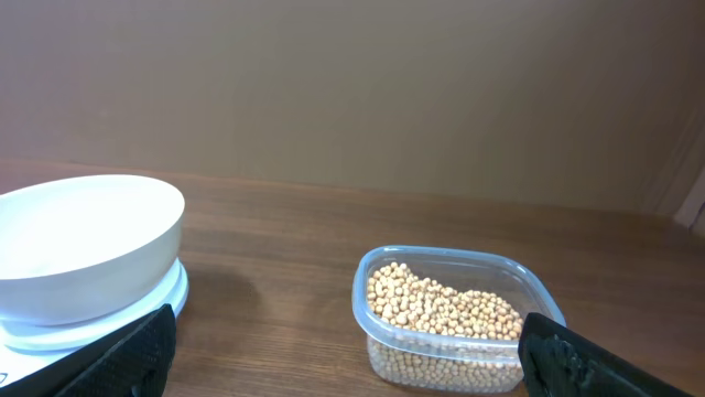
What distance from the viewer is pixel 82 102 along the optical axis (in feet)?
1.960

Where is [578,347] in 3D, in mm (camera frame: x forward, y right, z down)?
(73, 47, 31)

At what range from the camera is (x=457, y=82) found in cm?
55.0

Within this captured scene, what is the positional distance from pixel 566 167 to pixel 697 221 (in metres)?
0.226

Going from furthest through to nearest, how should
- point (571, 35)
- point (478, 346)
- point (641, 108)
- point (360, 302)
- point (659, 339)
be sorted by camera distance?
point (641, 108) > point (571, 35) > point (659, 339) > point (360, 302) > point (478, 346)

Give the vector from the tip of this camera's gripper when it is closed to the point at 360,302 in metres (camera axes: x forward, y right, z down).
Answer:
(0.176, 0.009, 0.044)

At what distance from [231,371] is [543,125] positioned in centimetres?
55.9

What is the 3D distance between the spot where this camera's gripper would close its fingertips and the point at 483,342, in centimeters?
18.3

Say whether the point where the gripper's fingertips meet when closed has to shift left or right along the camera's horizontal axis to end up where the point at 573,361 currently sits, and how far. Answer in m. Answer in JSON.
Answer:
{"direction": "right", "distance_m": 0.047}

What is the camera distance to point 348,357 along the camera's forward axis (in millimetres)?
310

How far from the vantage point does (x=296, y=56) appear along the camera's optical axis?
0.547 m

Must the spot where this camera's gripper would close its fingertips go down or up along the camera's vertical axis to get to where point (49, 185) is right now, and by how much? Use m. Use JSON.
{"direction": "up", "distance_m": 0.047}

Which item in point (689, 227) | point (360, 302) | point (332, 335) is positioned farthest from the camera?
point (689, 227)

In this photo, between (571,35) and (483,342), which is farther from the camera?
(571,35)

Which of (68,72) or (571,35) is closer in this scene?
(571,35)

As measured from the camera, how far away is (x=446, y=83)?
55.1 cm

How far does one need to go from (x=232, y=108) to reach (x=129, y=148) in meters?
0.211

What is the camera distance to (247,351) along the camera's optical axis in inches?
12.15

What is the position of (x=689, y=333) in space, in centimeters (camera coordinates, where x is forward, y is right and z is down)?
(36.8, 35.3, 14.0)

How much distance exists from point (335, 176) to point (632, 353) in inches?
17.93

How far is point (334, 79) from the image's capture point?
1.832ft

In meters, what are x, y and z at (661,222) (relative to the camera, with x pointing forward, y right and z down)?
(0.606, 0.536, 0.041)

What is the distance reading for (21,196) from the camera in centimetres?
32.2

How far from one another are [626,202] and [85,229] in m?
0.799

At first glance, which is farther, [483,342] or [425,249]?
[425,249]

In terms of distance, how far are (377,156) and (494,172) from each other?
0.202 metres

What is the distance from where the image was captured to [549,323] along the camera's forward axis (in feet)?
0.276
